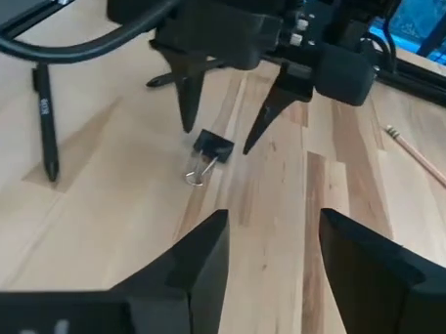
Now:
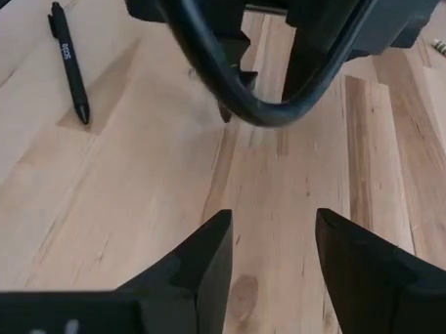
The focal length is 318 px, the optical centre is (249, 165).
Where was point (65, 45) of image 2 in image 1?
[44, 100]
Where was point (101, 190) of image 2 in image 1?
[58, 252]
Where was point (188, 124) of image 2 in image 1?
[155, 188]
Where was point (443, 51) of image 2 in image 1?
[394, 136]
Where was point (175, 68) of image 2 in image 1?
[150, 132]
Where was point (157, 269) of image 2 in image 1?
on the gripper
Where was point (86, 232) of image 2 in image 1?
hidden
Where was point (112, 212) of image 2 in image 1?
[67, 276]
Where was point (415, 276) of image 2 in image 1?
on the gripper
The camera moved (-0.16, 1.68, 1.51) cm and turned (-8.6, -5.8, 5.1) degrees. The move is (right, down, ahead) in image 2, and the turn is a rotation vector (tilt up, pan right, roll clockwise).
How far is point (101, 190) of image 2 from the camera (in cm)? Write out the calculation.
Match in image 1: (58, 252)
Lens distortion: small
Without the rotation = (58, 252) rotated by (8.6, 5.8, -5.1) degrees = (110, 213)
Disparity in y = 213 − 190 = 23 px
Pixels from centre = 213 − 165 = 48 px
Depth = (focal length × move down − pixels from centre × move ahead) / disparity = (318 × 1.68 − 48 × 1.51) / 23 = (534.24 − 72.48) / 23 = 461.76 / 23 = 20.1 cm
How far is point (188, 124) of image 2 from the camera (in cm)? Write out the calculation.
Match in image 1: (155, 188)
Lens distortion: small
Without the rotation = (155, 188) rotated by (8.6, 5.8, -5.1) degrees = (189, 147)
Disparity in y = 147 − 124 = 23 px
Pixels from centre = 147 − 165 = -18 px
Depth = (focal length × move down − pixels from centre × move ahead) / disparity = (318 × 1.68 − (-18) × 1.51) / 23 = (534.24 − (-27.18)) / 23 = 561.42 / 23 = 24.4 cm
